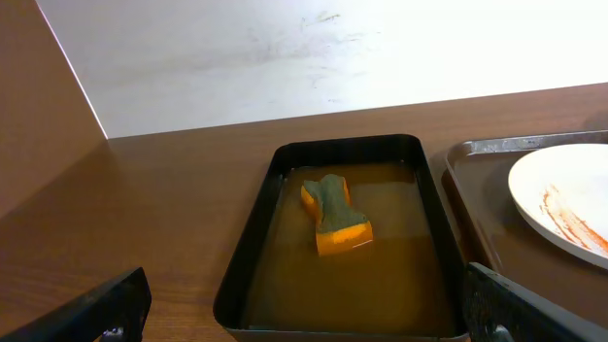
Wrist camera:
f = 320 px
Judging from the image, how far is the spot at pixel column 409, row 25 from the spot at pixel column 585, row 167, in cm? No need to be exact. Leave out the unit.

33

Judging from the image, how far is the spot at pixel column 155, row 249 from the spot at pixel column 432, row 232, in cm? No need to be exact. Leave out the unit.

30

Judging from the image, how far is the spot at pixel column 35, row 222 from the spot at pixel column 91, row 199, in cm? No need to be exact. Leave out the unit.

8

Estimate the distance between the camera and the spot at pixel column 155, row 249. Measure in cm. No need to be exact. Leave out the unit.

36

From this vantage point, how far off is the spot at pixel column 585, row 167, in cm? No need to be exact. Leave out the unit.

35

